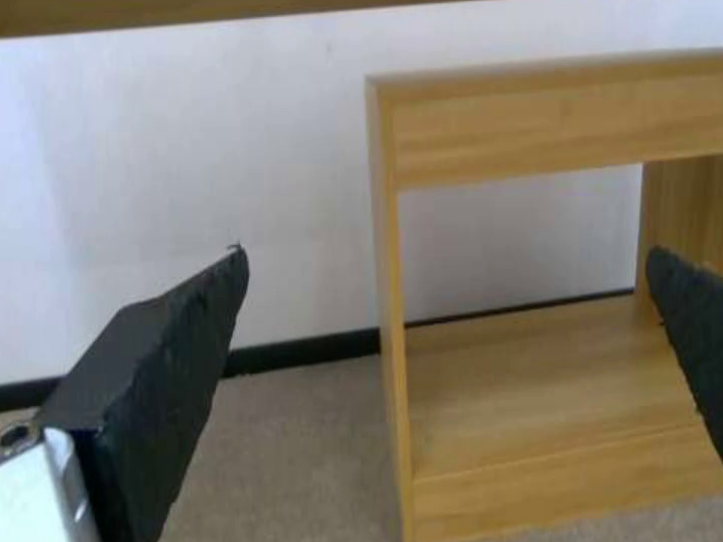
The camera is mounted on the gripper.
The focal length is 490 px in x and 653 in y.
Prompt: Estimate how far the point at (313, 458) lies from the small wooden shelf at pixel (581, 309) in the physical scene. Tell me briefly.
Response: approx 0.588 metres

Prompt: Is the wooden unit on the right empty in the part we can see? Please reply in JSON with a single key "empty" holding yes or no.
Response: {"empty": "yes"}

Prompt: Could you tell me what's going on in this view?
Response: An open, empty wooden shelf unit stands on a beige floor against a white wall. Two dark gripper fingers reach in from the left and right sides, and the edge of another wooden surface crosses the top.

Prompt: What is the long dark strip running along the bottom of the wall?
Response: A baseboard

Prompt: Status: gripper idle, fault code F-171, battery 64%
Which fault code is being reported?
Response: F-171

